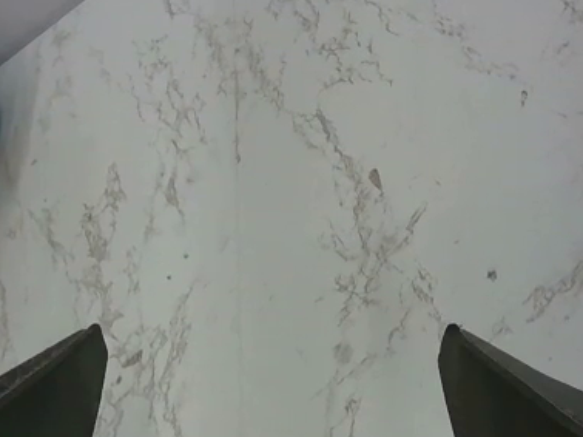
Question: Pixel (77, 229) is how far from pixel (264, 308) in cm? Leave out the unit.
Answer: 24.8

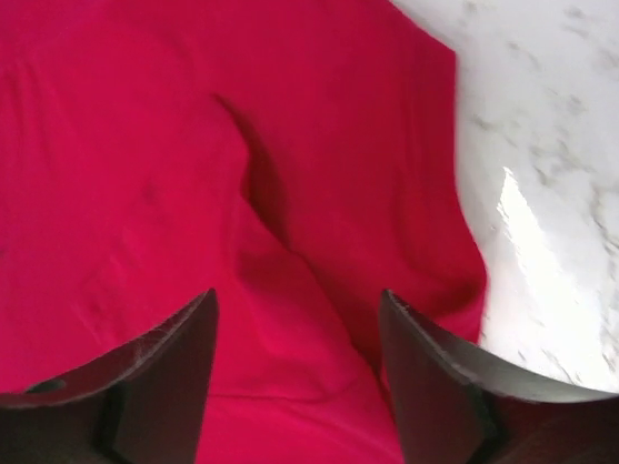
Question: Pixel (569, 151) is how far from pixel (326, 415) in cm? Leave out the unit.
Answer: 16.6

